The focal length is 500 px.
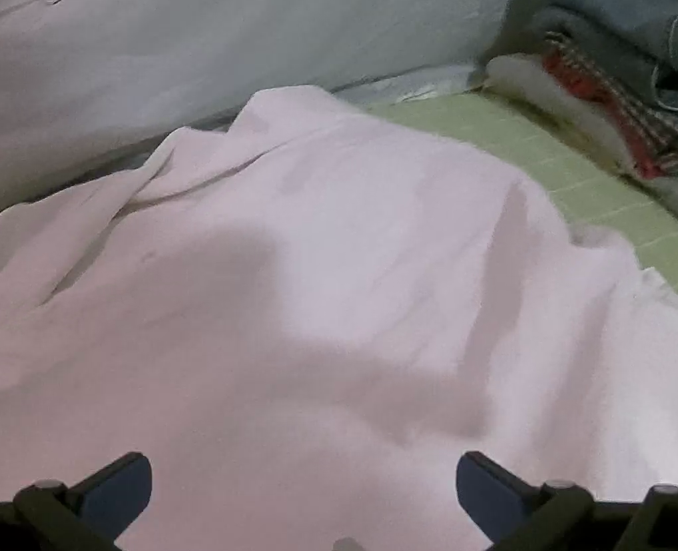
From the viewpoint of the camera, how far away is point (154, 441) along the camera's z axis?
248mm

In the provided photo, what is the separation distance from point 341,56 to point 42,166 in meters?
0.322

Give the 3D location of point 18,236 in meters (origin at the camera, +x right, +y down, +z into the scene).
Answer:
(-0.272, -0.041, 0.360)

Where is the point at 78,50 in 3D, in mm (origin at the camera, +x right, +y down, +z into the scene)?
(-229, -213, 371)

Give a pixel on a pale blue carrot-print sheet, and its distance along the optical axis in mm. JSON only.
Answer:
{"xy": [97, 38], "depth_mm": 372}

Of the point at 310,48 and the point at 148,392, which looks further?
the point at 310,48

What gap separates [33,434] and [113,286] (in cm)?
12.4

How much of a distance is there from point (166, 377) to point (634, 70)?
41.6 centimetres

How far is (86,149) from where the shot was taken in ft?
1.447

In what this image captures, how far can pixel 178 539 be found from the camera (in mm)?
205

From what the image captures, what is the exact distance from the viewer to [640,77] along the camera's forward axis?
0.321 m

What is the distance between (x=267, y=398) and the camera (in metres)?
0.251

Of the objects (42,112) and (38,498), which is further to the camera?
(42,112)

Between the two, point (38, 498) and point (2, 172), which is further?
point (2, 172)

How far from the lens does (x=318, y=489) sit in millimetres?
211

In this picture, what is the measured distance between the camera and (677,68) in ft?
0.957

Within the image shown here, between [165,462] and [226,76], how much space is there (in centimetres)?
35.9

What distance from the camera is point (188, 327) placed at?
0.299 metres
